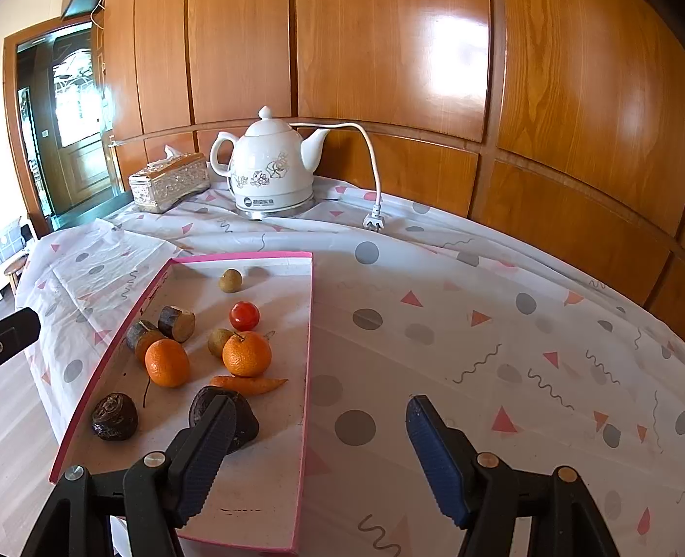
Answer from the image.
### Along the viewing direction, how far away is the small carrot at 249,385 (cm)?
21.3 centimetres.

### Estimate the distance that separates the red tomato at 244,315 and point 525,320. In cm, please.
32.7 centimetres.

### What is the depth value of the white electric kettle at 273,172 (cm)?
47.0 centimetres.

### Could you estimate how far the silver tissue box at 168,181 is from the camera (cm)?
57.1 centimetres.

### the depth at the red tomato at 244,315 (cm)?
26.8 centimetres.

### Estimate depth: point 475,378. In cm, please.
25.1 centimetres.

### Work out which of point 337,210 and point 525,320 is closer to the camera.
Point 525,320.

